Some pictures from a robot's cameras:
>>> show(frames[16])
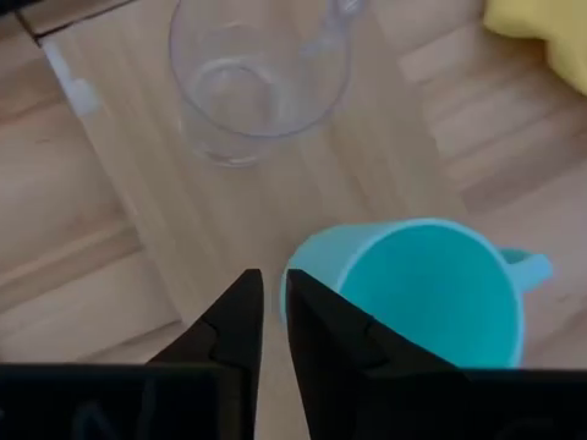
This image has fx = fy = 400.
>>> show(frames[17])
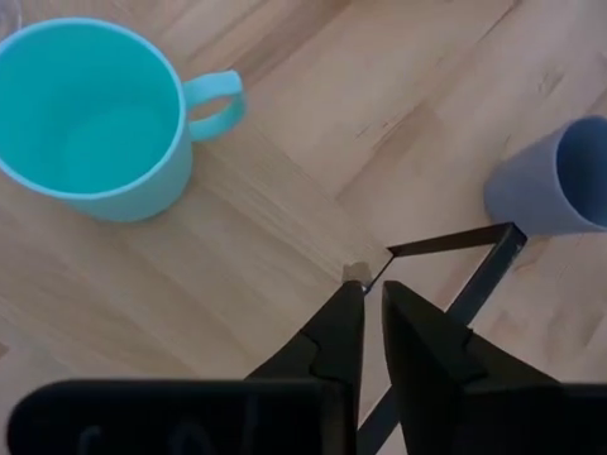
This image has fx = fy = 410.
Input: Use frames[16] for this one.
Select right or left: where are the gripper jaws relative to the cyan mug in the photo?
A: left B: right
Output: A: left
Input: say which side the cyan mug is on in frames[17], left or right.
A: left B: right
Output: A: left
